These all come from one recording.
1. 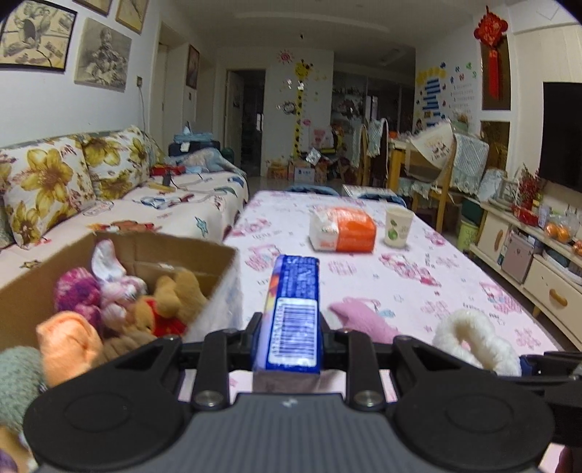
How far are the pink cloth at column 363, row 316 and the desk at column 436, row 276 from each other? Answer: 27.6 centimeters
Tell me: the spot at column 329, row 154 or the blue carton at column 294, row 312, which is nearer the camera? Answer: the blue carton at column 294, row 312
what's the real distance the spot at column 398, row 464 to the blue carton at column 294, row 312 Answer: 7.3 centimeters
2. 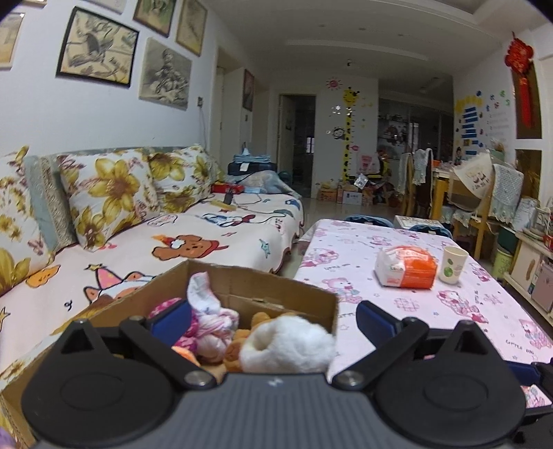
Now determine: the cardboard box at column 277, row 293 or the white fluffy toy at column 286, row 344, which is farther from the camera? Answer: the cardboard box
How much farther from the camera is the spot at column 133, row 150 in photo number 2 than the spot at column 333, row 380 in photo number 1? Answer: 79.2 centimeters
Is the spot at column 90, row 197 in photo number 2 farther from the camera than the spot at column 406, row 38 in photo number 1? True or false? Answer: false
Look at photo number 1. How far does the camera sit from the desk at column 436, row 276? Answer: 46.2 centimeters
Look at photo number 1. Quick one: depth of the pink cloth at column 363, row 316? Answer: 27.4 centimeters
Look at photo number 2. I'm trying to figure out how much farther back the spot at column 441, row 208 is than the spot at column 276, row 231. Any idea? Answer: 69.4 centimeters
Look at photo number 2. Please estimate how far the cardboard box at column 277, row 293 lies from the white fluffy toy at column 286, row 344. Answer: 14.9 centimeters
